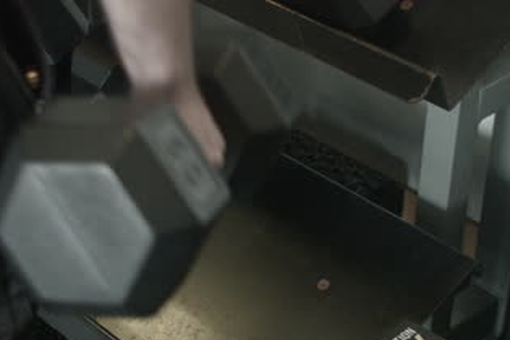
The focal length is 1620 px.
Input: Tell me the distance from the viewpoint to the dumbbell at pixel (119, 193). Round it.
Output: 154 cm
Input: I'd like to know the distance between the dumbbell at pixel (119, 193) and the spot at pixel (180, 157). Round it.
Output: 8 cm
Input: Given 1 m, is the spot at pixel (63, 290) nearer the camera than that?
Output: No
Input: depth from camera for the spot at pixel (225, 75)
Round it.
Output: 176 cm
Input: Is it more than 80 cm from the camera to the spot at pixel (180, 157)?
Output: Yes
